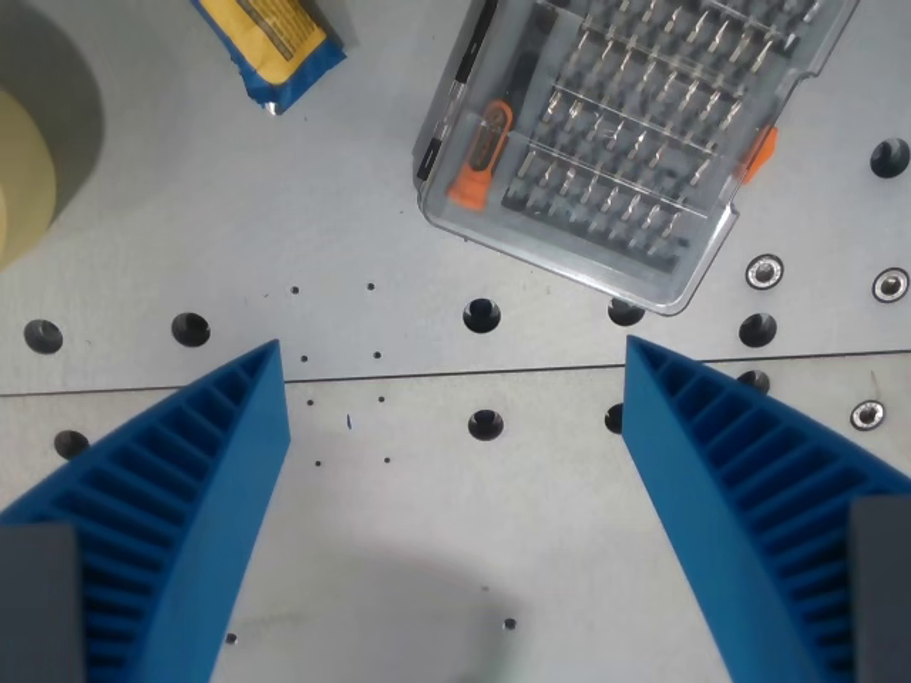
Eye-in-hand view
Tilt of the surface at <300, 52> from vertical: 51 deg
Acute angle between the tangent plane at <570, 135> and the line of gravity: 90 deg
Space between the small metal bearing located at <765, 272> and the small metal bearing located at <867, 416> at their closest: 0.08 metres
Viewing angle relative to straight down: 24 deg
